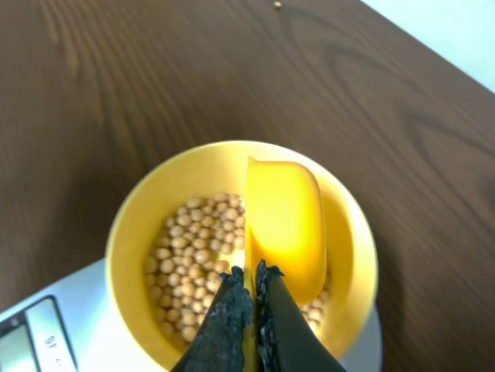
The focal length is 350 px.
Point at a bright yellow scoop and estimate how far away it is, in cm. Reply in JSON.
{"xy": [283, 217], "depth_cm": 12.2}
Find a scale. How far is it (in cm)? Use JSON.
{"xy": [61, 333], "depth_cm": 18.5}
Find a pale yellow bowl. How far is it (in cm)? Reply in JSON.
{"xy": [203, 173], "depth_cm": 18.4}
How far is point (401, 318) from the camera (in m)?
0.221
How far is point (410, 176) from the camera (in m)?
0.284
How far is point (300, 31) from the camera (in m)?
0.388
